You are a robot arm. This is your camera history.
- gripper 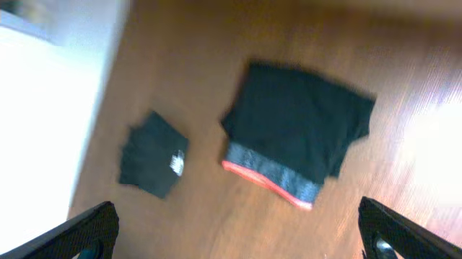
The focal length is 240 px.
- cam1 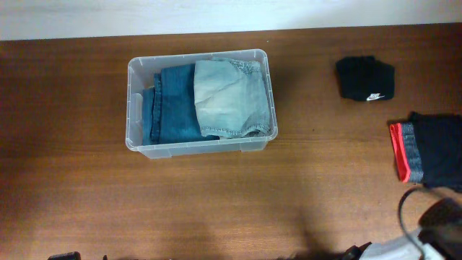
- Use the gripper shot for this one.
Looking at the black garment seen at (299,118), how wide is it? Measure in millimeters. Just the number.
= 213
